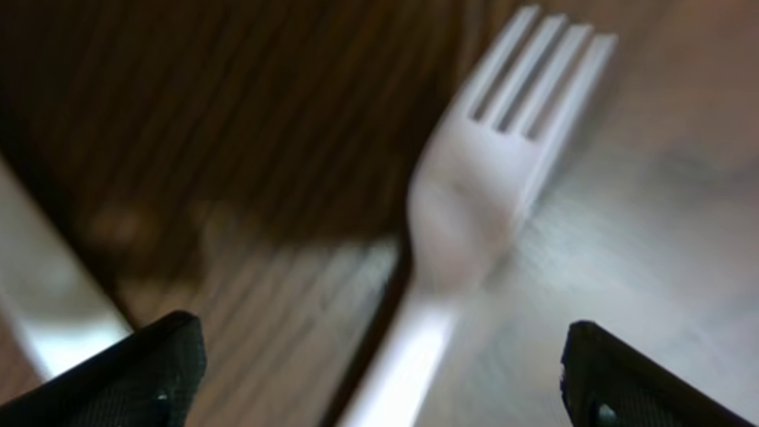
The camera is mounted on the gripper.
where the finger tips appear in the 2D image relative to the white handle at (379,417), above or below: above
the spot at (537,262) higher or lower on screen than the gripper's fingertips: higher
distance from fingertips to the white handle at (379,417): 44mm
